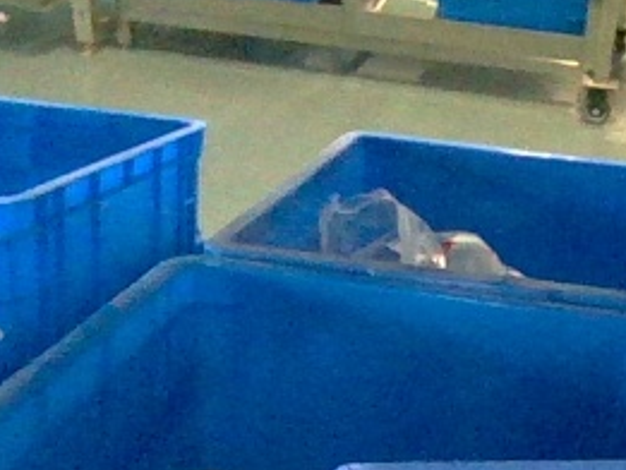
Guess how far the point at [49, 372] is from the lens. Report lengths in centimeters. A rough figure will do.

48 cm

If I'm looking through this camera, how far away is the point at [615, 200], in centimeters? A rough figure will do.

101 cm

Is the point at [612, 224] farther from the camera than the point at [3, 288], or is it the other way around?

the point at [612, 224]

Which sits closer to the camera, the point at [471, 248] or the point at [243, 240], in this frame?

the point at [243, 240]

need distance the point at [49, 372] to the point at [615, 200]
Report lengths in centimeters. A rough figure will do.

70 cm

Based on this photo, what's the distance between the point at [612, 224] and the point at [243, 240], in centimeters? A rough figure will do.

48 cm

